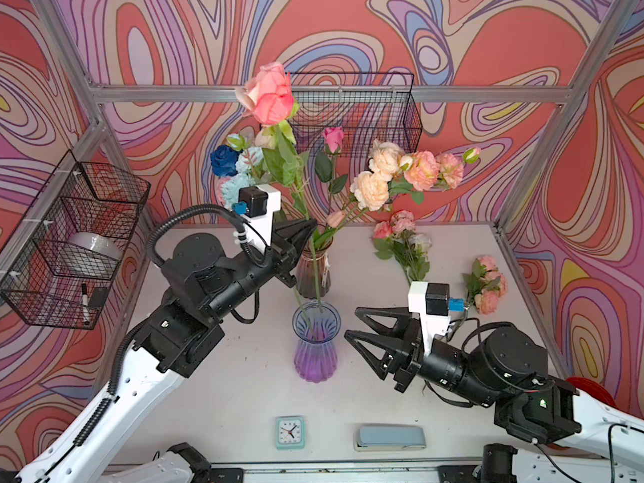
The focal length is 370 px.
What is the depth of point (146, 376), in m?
0.42
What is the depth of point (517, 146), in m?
1.08
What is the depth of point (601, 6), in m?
0.81
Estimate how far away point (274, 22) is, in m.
0.83
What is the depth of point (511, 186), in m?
1.19
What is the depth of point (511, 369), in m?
0.40
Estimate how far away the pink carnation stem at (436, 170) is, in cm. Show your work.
Edges: (390, 190), (481, 150)
Actual size: about 18.7 cm
Size in pixels = sqrt((481 - 390)^2 + (190 - 150)^2) = 99 px
Depth = focal length * actual size / size in pixels = 370 * 18.7 / 99 = 69.9 cm
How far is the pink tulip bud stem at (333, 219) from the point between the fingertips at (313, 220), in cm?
27.3
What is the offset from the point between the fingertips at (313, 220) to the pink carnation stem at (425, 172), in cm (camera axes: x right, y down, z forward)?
21.7, -10.9, 14.0
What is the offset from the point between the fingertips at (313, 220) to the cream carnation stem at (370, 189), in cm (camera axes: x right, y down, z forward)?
11.1, -7.7, 15.0
